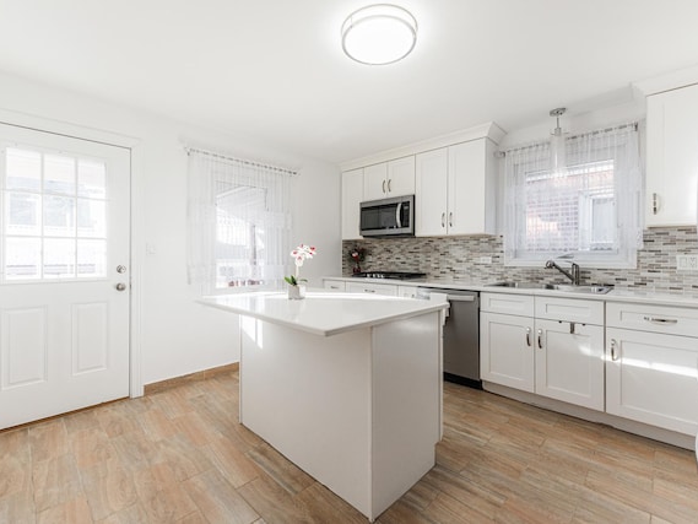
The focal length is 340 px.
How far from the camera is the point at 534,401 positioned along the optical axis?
255 centimetres

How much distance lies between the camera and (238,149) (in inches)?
130

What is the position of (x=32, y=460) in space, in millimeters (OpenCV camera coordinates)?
(-1745, 1095, 1872)

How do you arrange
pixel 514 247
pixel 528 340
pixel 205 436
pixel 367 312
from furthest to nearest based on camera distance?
pixel 514 247 > pixel 528 340 > pixel 205 436 > pixel 367 312

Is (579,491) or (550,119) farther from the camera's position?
(550,119)

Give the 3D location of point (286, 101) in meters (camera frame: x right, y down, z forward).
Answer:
(-0.47, -1.22, 2.56)

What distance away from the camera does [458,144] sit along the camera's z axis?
3162 millimetres

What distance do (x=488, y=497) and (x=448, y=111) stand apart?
258cm

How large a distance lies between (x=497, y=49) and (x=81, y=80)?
264cm

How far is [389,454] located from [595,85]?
105 inches

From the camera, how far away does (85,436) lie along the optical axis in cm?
213

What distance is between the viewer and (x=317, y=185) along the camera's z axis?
13.3 ft

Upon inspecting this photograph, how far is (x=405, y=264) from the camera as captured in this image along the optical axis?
3.98 metres

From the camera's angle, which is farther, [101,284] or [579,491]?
[101,284]

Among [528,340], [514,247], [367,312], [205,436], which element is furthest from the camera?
[514,247]

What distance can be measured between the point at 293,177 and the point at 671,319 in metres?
3.38

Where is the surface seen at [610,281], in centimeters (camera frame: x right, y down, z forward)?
(205, 15, 262)

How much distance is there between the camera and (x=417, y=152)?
3.47 metres

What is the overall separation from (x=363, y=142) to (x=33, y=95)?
2586 mm

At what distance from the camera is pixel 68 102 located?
2.42 meters

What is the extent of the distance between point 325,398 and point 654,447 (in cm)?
201

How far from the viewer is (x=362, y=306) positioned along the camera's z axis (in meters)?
1.74

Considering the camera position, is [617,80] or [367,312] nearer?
[367,312]
